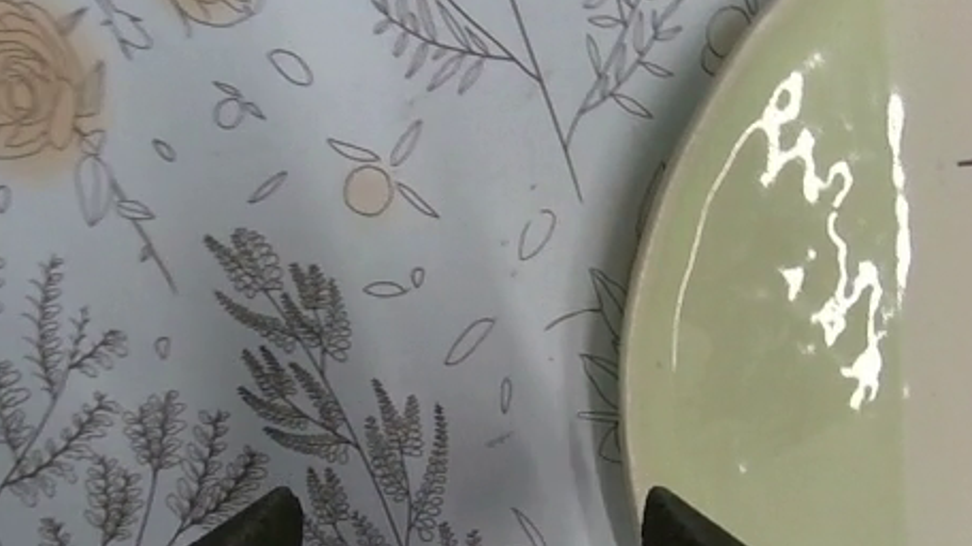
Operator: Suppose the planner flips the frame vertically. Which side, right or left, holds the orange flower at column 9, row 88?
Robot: Left
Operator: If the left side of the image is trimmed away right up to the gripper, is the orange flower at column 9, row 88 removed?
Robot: Yes
